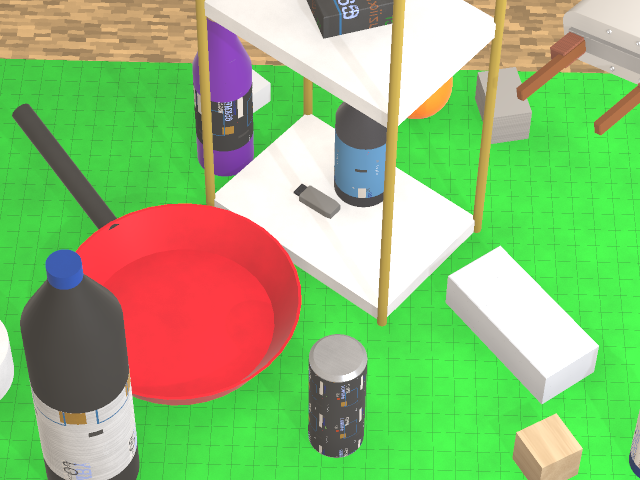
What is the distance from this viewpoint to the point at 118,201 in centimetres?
213.6

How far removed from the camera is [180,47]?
11.101ft

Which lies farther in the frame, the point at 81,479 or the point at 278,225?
the point at 278,225

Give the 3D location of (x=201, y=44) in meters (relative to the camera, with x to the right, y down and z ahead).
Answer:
(-0.112, -0.184, 1.933)

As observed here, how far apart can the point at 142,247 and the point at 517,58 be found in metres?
1.42

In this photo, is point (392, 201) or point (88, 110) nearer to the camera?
point (392, 201)

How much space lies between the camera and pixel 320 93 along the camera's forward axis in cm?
223.4

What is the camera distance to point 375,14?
1859mm

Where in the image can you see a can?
(337,395)

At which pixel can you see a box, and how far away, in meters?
(521,324), 1.985 meters

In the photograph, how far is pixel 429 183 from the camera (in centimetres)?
215.5

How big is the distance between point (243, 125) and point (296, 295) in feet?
0.68

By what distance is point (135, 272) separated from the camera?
2.07m

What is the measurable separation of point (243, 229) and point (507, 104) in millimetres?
322

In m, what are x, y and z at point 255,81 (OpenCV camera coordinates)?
(-0.069, -0.171, 2.205)

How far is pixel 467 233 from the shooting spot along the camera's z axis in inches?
82.78

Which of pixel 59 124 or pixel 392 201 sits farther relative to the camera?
pixel 59 124

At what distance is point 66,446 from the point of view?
6.002 feet

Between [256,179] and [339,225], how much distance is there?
10.5cm
